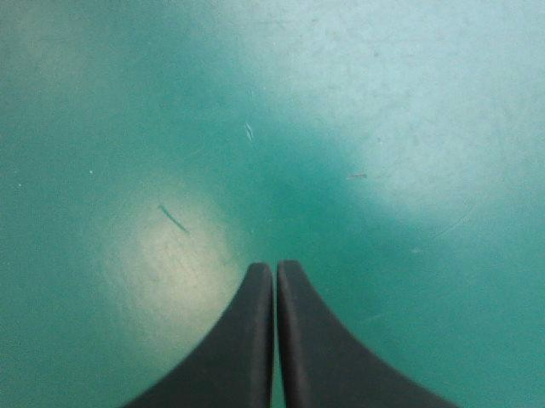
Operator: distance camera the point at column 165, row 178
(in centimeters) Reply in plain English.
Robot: 19.6 cm, roughly.
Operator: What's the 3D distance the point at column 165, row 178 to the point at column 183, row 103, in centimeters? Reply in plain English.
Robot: 3.5 cm
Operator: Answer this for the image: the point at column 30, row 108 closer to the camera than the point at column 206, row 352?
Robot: no
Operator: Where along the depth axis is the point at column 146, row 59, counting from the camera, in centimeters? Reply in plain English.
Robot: Roughly 19.3 cm.
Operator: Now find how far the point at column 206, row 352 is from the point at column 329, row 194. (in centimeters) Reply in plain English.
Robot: Estimated: 11.9 cm.
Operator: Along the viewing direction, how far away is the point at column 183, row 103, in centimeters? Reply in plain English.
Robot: 19.1 cm or so.
